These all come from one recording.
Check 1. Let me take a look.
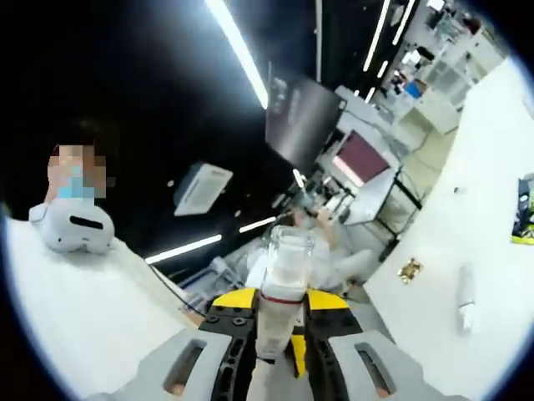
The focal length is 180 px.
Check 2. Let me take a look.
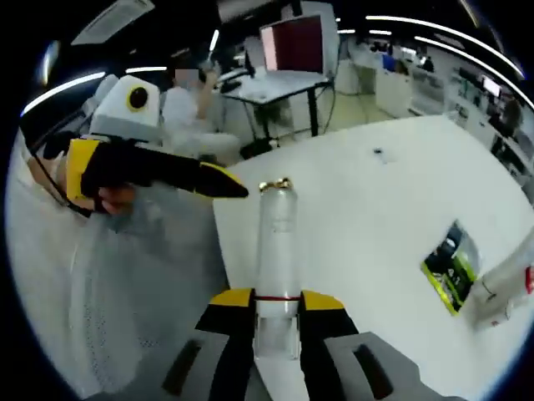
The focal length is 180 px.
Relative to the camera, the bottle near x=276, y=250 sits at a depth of 10.7 cm.
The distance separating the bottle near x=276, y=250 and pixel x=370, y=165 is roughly 34.0 cm.
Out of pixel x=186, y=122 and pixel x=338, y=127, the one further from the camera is pixel x=338, y=127.
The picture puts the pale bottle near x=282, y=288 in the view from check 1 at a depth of 9.5 cm.
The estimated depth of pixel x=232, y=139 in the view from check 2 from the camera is 116.9 cm.
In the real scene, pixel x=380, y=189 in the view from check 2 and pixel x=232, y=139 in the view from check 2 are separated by 111.5 cm, point to point.
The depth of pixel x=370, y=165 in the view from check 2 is 34.8 cm.
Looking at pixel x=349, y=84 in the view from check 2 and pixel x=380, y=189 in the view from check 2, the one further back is pixel x=349, y=84 in the view from check 2.
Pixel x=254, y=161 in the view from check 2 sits 42.1 cm from the camera.
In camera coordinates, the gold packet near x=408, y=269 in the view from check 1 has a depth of 34.4 cm.
